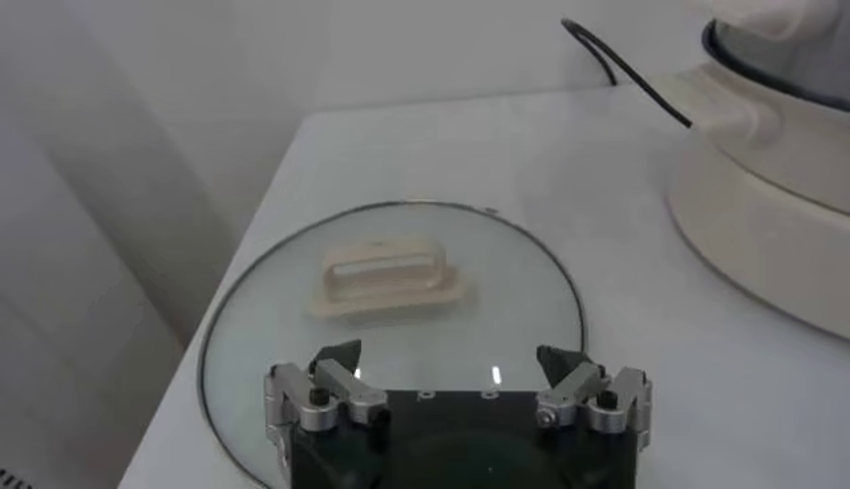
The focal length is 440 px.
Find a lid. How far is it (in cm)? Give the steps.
Position in the image: (423, 279)
Endpoints: (199, 392), (555, 258)
Apparent size = √((555 − 199)² + (392 − 258)²) = 380 px
Actual size ≈ 28.9 cm
Depth = focal length × actual size ÷ apparent size = 440 × 28.9 ÷ 380 = 33.5 cm
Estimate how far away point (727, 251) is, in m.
0.333
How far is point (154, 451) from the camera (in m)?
0.272
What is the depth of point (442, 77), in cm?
62.4
